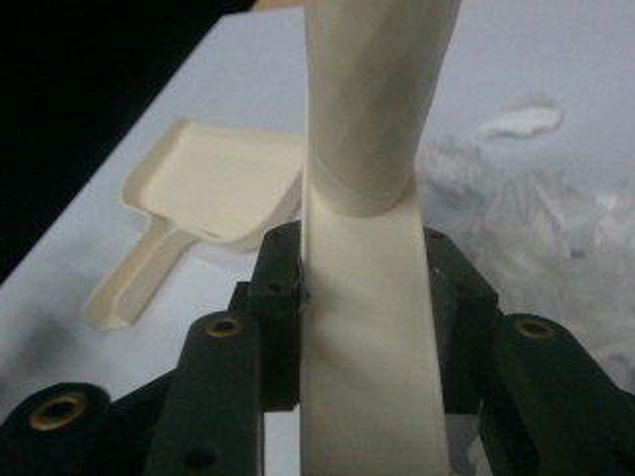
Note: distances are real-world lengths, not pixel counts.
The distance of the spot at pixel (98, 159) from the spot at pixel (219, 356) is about 52.3 centimetres.
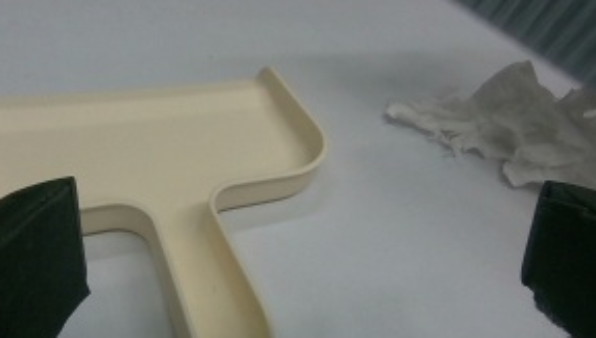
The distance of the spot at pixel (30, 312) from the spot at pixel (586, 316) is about 8.7 centimetres.
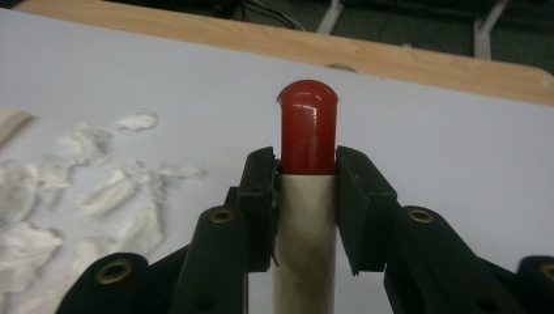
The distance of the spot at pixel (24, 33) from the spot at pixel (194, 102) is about 29.7 centimetres.
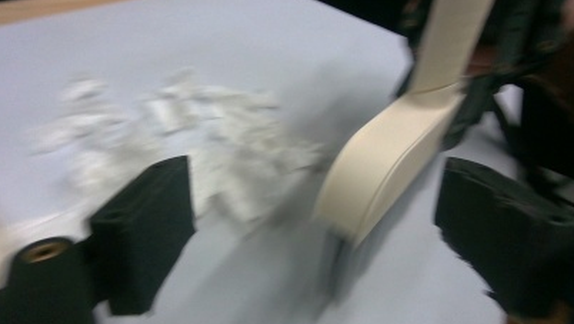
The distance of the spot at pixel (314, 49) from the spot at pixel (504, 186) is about 37.8 centimetres.
